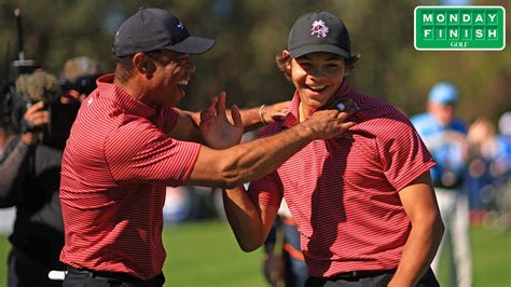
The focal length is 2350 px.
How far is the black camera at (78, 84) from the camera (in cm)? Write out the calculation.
Endpoints: (61, 90), (101, 74)
True span ≈ 26.3 cm
Span in the image = √((101 − 61)² + (90 − 74)²) = 43 px
Depth = focal length × true span ÷ span in the image = 2350 × 26.3 ÷ 43 = 1437.3 cm
